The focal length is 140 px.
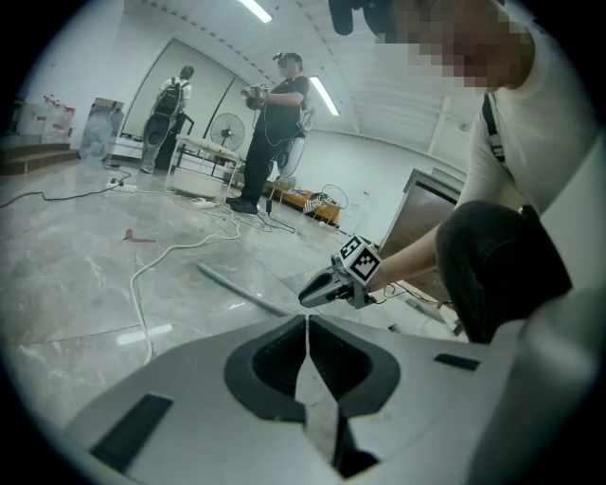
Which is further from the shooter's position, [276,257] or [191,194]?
[191,194]

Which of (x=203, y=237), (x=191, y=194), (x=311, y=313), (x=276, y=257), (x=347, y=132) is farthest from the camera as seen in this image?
(x=347, y=132)

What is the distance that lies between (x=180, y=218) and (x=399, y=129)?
4.360 m

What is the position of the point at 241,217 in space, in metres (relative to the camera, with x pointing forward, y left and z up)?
(1.056, 0.512, 0.196)

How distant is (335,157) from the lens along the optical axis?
3.883 meters

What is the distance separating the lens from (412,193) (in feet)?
2.319

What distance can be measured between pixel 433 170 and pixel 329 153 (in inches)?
116.43

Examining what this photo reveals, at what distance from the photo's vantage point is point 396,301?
773mm

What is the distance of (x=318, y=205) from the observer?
3.500m

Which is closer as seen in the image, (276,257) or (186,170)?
(276,257)

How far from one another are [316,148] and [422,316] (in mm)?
4946

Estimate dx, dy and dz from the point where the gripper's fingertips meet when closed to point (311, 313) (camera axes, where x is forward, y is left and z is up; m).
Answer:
(0.301, -0.004, -0.163)

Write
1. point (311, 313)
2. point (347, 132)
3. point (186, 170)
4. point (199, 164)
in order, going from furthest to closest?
point (347, 132)
point (199, 164)
point (186, 170)
point (311, 313)

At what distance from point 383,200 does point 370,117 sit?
7.018 ft

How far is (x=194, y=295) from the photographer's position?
28.1 cm

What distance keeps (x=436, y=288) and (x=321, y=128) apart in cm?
516.9

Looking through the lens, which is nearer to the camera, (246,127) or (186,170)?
(186,170)

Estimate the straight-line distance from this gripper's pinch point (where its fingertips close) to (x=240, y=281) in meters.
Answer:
0.374

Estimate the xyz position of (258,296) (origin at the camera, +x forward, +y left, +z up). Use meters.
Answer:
(0.377, 0.136, -0.154)

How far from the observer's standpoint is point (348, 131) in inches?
138.24

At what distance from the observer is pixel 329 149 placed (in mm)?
3945

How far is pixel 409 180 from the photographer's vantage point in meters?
0.832

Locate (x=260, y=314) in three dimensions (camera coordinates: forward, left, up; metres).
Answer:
(0.327, 0.116, -0.183)

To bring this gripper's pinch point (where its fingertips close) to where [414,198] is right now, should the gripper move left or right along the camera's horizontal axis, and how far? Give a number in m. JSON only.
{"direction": "right", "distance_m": 0.618}

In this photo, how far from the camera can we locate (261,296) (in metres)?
0.391

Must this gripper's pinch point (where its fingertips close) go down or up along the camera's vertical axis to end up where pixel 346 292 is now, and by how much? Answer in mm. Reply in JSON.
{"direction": "down", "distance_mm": 59}

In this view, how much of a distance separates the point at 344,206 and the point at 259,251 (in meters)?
3.592
